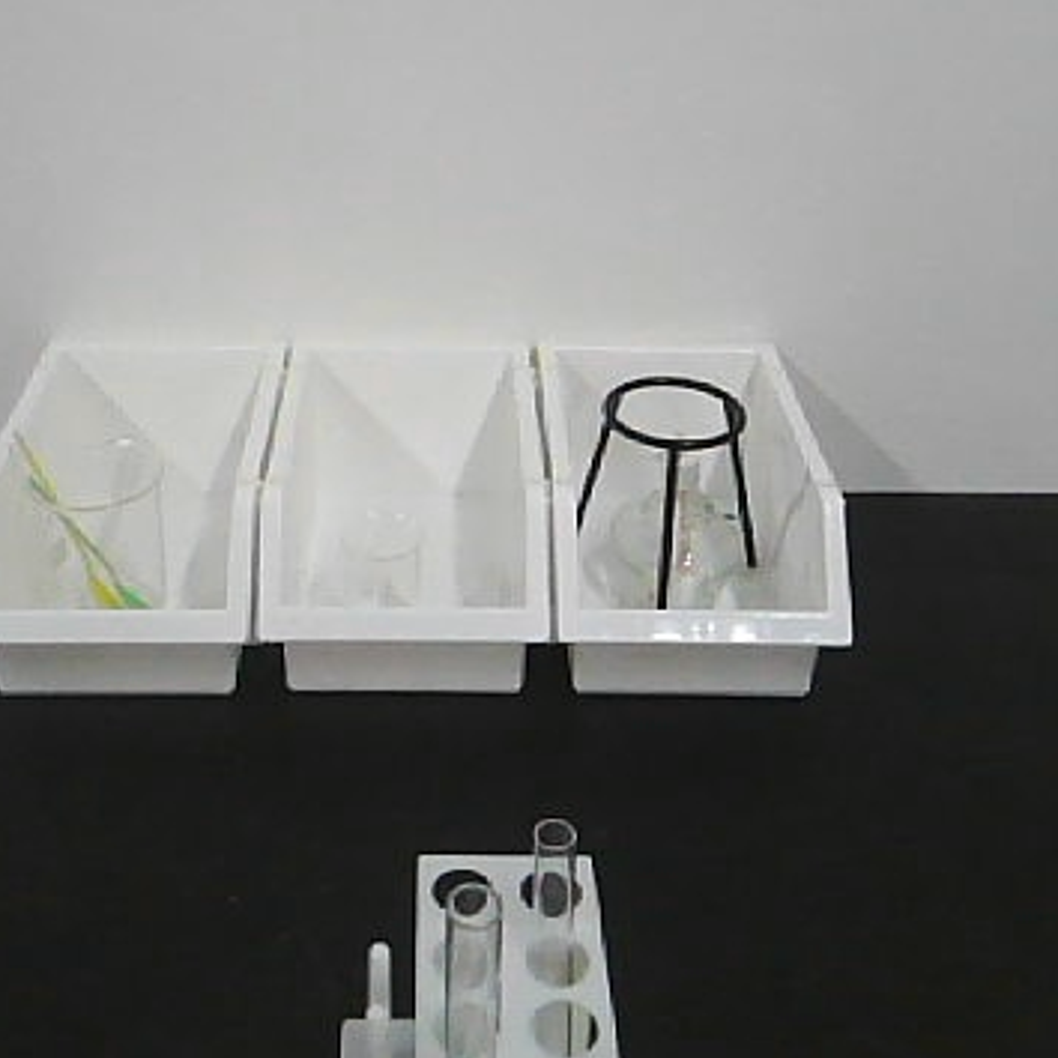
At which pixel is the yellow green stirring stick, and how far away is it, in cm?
(103, 572), 86.3 cm
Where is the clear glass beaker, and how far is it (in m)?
(115, 530), 0.935 m
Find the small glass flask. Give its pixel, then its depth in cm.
(381, 569), 89.7 cm
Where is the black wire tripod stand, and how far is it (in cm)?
(617, 428), 95.5 cm
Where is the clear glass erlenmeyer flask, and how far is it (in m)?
(676, 545), 0.872 m
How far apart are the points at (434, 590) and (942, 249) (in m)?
0.386
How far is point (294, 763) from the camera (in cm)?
76.2
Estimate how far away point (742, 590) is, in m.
0.893
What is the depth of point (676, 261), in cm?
92.8
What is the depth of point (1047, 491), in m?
1.005
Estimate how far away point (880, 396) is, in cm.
97.0
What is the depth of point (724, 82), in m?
0.883
